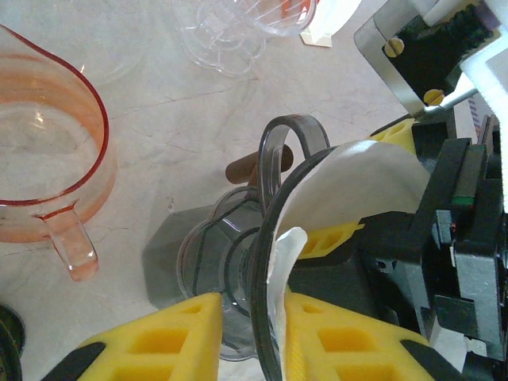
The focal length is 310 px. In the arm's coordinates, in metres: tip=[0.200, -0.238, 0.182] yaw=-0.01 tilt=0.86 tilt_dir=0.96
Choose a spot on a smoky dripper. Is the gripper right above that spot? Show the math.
Smoky dripper: pixel (208, 253)
Where the gripper would land: (252, 309)
Gap right in the picture ≈ 0.019 m (measured in the arm's xy plane; from this camera angle, the point appears left of the landing spot)
Gap up in the picture ≈ 0.018 m
Picture right, in the arm's axes = (cos(yaw), sin(yaw)) = (cos(-0.01), sin(-0.01)) = (1.000, -0.010)
Picture up, in the arm's axes = (-sin(yaw), cos(yaw)) = (0.010, 1.000)
Move = gap right × picture right + gap up × picture up = 0.019 × (1.000, -0.010) + 0.018 × (0.010, 1.000) = (0.019, 0.018) m
Goal = tip + move = (0.200, -0.238) + (0.019, 0.018) = (0.219, -0.220) m
Distance to move = √(0.019² + 0.018²) = 0.026 m
Lined up (within 0.02 m)? 0.026 ≥ 0.02, so no
